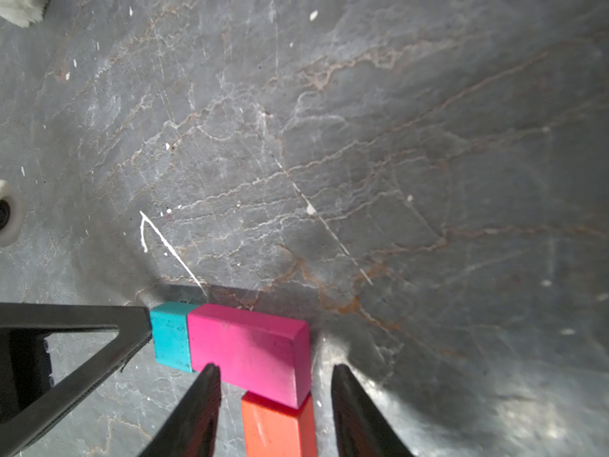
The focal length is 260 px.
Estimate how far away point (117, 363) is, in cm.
13.2
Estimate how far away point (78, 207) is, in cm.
20.8
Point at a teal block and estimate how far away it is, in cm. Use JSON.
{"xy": [171, 336], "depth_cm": 13.5}
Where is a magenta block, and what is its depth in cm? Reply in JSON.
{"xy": [246, 348], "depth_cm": 11.0}
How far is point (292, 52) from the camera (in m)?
0.105
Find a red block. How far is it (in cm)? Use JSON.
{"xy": [279, 427], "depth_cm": 10.5}
